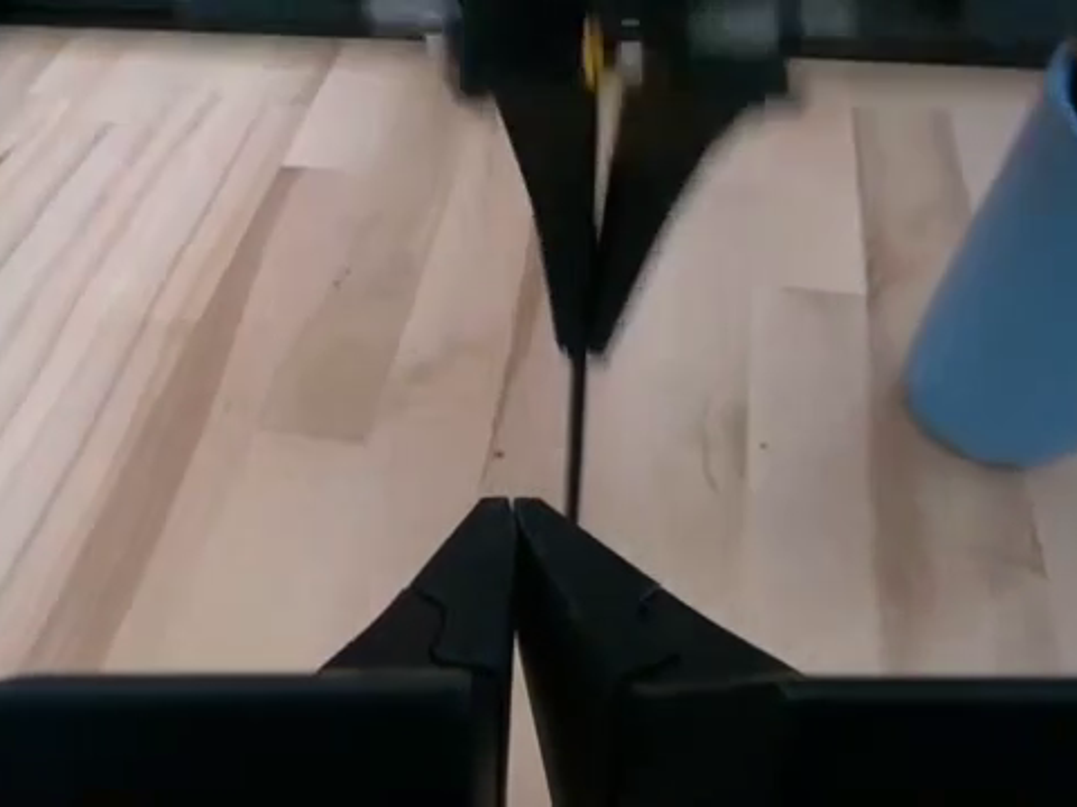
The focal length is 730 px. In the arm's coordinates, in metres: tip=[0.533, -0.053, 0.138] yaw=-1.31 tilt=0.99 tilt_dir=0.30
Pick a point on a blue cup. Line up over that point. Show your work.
Blue cup: pixel (1033, 368)
Where the gripper would land: (516, 743)
Error right in the image ≈ 0.155 m
Error up in the image ≈ 0.084 m
Image right, in the arm's axes = (cos(yaw), sin(yaw)) = (cos(-1.31), sin(-1.31)) = (0.258, -0.966)
Image up, in the arm's axes = (-sin(yaw), cos(yaw)) = (0.966, 0.258)
Move = error right × image right + error up × image up = 0.155 × (0.258, -0.966) + 0.084 × (0.966, 0.258) = (0.121, -0.128) m
Target = tip + move = (0.533, -0.053) + (0.121, -0.128) = (0.654, -0.181) m
Length of the move = √(0.121² + (-0.128)²) = 0.176 m
Lined up before moving (within 0.02 m)? 0.176 ≥ 0.02, so no
